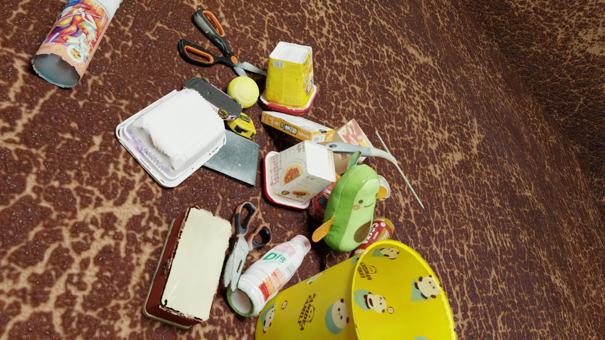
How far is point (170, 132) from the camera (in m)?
0.720
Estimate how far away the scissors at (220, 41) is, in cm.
93.7
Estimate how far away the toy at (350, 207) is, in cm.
86.0
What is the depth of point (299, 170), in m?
0.813
